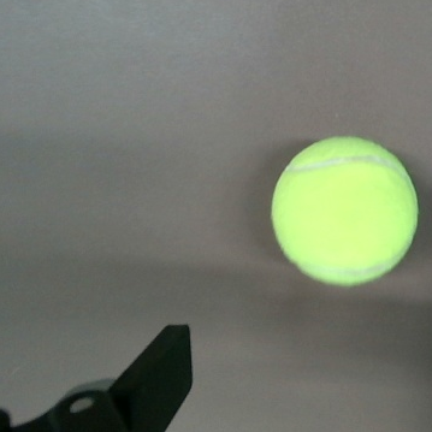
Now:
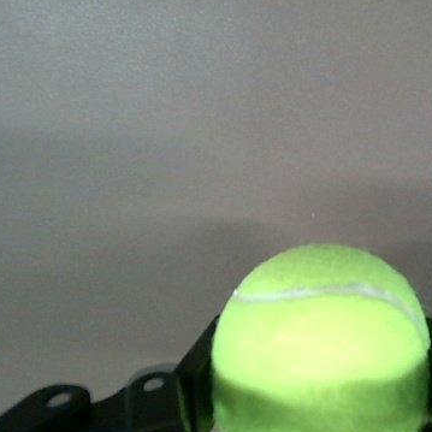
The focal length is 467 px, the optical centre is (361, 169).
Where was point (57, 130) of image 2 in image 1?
[107, 38]
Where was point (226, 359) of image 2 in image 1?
moved
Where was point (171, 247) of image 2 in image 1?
[209, 145]
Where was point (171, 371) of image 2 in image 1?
on the gripper
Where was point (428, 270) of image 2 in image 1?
out of view
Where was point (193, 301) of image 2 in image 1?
[229, 195]
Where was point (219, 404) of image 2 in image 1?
moved
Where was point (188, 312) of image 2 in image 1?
[224, 205]
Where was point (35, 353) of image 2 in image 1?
[89, 241]
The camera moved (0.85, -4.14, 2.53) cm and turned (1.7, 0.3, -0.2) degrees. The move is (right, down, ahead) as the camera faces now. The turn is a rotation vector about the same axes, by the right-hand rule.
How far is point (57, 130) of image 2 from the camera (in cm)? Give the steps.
Match in image 1: (107, 38)
Lens distortion: too large to triangulate
Depth by eye: about 20.5 cm
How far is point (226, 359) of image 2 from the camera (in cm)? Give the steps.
Match in image 1: it moved, so can't triangulate
Depth by eye: about 12.3 cm
